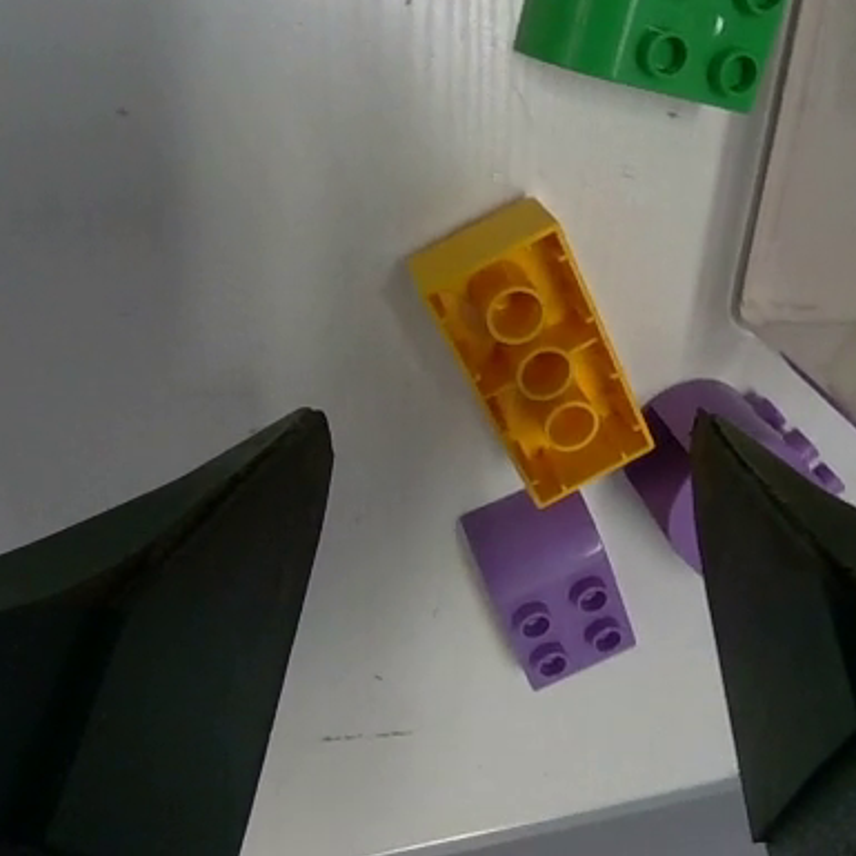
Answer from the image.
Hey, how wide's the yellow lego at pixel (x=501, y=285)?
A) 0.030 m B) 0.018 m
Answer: A) 0.030 m
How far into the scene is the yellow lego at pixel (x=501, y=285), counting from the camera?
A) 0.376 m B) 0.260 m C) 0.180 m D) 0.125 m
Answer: C) 0.180 m
